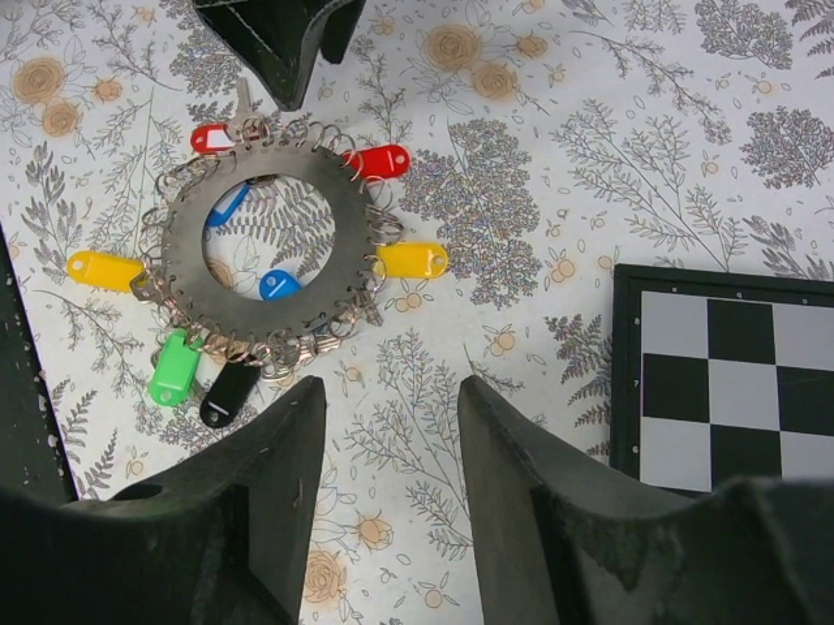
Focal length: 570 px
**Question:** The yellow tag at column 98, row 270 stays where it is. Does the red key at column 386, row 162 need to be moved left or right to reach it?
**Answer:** left

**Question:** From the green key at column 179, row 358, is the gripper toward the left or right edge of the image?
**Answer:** right

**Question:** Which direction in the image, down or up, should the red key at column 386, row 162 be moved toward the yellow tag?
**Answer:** down

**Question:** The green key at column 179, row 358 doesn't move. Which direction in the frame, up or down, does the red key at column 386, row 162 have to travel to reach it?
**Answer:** down

